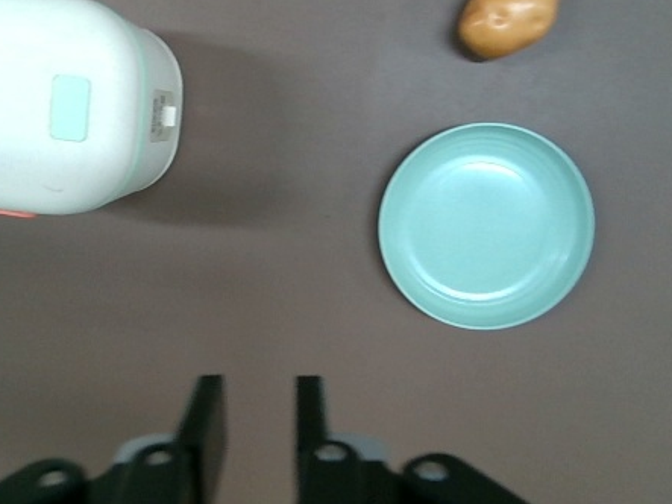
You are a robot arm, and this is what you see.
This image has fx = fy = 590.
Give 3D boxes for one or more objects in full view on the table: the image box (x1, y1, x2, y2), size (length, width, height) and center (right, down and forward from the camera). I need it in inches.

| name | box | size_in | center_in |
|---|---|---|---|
| turquoise plate | [378, 123, 595, 329] | [7.7, 7.5, 0.8] | [5.5, -1.0, 22.5] |

